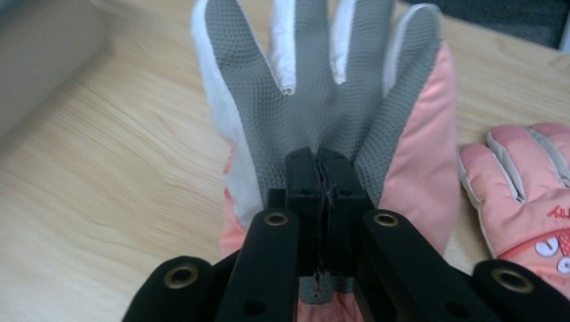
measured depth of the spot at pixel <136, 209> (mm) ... 219
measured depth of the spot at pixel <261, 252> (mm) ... 61
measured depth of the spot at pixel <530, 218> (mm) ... 176
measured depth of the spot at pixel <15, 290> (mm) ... 195
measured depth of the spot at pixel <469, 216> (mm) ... 213
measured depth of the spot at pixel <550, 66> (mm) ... 279
